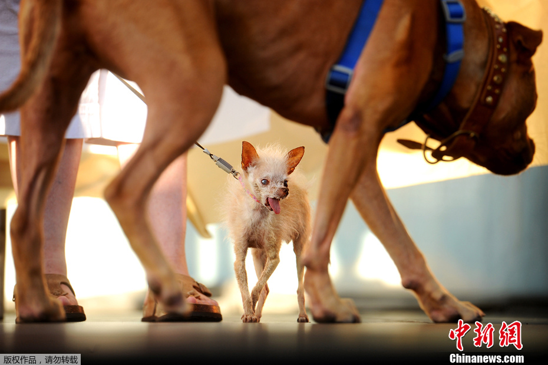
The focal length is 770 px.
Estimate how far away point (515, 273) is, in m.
2.291
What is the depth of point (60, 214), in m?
1.813
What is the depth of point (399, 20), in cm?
130.7
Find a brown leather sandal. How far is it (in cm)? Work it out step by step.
Position in the image: (194, 308)
Opposite edges: (142, 309), (218, 305)
Apparent size = √((218 − 142)² + (309 − 305)²) = 76 px
Physical size ≈ 16.3 cm
Depth = focal length × physical size ÷ apparent size = 770 × 16.3 ÷ 76 = 165.1 cm
